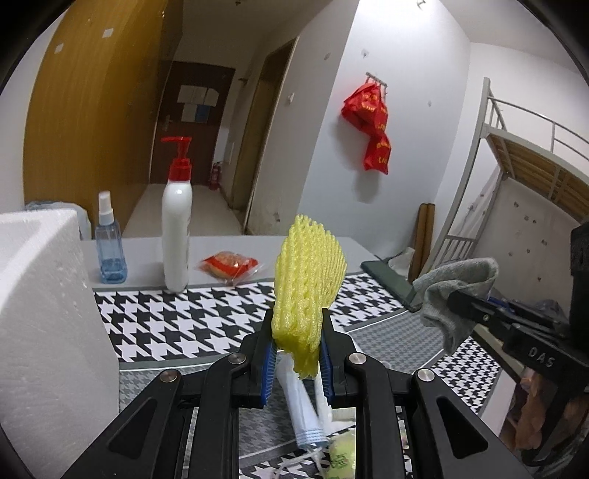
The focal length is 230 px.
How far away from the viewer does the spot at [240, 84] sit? around 2782 millimeters
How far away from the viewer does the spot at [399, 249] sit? around 2185 millimeters
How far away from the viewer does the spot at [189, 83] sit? around 2426 millimeters
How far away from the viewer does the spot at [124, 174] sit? around 1507 millimeters
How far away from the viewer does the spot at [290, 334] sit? around 87 millimeters
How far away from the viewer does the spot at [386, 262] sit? around 1880 millimeters
